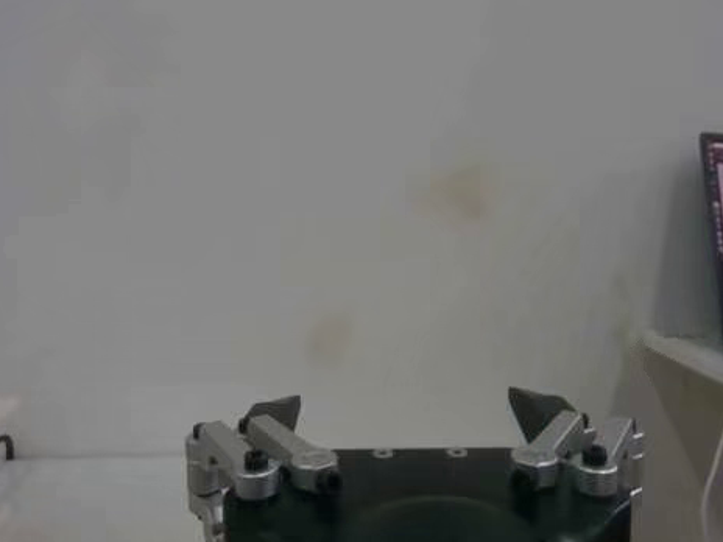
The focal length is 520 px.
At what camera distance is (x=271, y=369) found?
1.980ft

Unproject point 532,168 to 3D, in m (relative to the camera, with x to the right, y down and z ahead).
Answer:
(0.202, -0.120, 0.598)

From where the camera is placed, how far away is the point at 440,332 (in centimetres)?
61.6

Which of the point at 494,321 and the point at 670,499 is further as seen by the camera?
the point at 670,499

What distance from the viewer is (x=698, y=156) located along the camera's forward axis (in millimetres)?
616

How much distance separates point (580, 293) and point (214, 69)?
0.497 m

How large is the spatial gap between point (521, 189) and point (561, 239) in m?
0.081

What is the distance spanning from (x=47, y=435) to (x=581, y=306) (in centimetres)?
65.0

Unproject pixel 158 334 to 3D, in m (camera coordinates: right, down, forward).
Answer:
(-0.229, 0.071, 0.587)

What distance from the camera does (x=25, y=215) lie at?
56.0 centimetres

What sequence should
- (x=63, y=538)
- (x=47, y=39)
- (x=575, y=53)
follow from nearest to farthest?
(x=63, y=538), (x=47, y=39), (x=575, y=53)

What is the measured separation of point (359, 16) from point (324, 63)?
62 mm

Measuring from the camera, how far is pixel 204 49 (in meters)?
0.550

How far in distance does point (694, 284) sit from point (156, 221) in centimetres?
66.0

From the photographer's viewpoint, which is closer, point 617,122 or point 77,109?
point 77,109

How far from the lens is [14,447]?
58.9 cm

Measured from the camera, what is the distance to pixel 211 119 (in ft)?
1.838

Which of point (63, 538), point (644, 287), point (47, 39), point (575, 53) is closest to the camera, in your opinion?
point (63, 538)

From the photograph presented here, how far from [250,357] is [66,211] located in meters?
0.252

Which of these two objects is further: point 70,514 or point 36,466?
point 36,466

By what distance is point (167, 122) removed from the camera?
21.94 inches

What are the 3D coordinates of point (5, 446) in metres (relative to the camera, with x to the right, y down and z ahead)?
(-0.399, 0.197, 0.584)

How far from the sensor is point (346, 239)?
591mm
